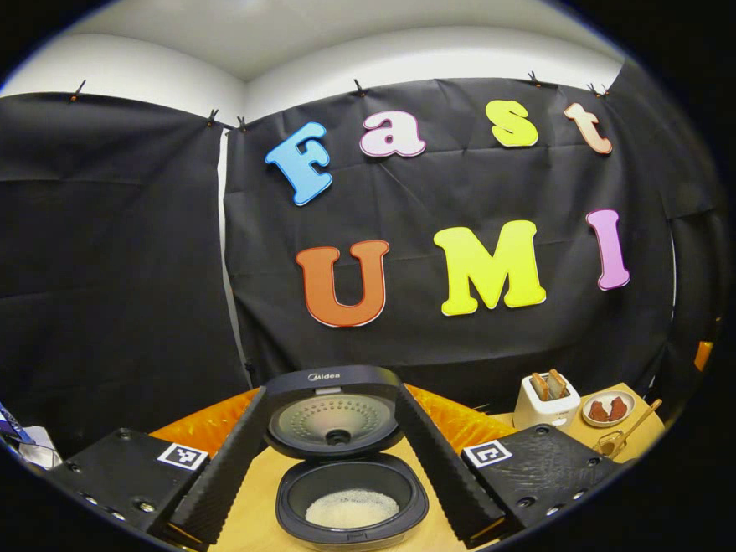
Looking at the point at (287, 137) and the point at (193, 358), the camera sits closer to the point at (193, 358).
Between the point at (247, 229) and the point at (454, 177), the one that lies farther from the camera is the point at (247, 229).
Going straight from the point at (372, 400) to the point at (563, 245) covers 735 millimetres.
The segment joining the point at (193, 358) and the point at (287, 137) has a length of 1000 millimetres.
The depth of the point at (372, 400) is 299 millimetres.
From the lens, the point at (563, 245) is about 645 millimetres away.
